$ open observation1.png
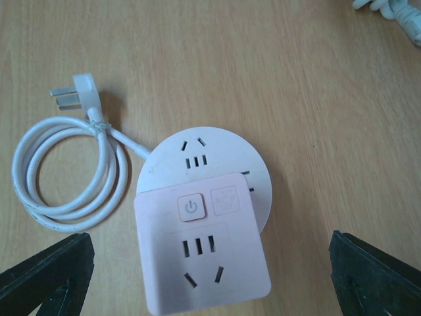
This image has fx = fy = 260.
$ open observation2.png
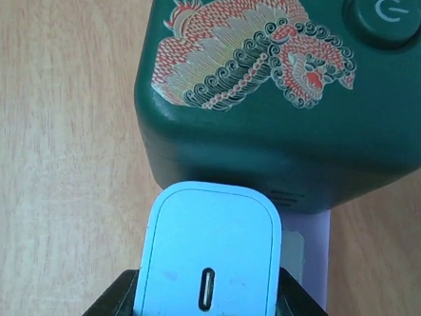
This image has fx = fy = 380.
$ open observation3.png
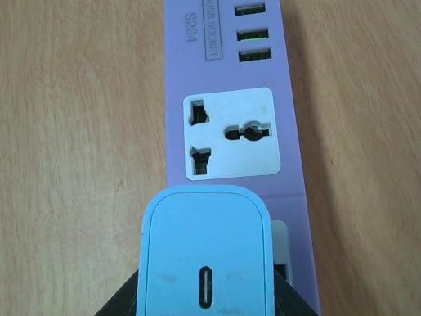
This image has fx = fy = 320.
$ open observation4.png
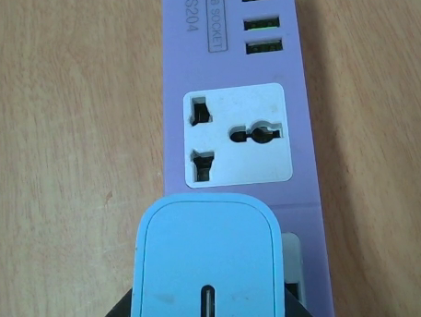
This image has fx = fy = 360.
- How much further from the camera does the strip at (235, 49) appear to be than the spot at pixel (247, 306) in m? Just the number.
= 0.066
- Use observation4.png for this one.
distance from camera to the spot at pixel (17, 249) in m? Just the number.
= 0.149
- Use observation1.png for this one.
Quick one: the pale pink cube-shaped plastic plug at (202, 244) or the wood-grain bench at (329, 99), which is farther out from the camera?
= wood-grain bench
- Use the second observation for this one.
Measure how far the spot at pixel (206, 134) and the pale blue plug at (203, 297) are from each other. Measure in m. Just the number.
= 0.033
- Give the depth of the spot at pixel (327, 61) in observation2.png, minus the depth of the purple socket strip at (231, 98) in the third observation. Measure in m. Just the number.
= -0.056
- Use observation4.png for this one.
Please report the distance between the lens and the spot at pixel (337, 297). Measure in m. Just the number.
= 0.128
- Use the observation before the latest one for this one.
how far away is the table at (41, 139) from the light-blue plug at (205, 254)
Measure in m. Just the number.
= 0.132
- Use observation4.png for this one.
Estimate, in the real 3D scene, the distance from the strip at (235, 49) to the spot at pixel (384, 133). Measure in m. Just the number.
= 0.068
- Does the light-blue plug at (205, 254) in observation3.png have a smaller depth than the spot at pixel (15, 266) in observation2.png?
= Yes.
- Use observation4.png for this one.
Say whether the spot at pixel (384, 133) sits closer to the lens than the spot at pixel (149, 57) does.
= Yes.
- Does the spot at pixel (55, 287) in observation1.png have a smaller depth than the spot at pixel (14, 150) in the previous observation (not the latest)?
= Yes.
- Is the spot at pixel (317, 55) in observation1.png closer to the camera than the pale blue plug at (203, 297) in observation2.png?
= No.
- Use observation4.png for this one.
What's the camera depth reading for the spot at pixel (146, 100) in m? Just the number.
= 0.161
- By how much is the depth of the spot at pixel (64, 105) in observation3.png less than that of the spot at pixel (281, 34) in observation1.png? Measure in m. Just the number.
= 0.079
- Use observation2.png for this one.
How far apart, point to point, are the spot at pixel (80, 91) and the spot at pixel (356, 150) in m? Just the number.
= 0.134
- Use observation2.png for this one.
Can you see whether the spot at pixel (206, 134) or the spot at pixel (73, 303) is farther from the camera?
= spot at pixel (73, 303)
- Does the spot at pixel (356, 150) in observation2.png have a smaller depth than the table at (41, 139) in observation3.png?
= Yes.
